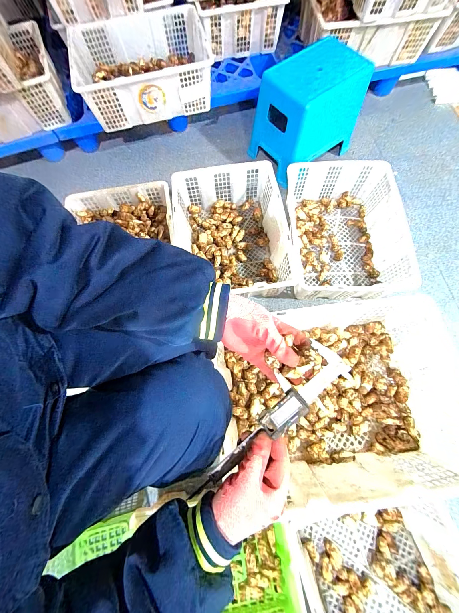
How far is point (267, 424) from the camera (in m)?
0.297
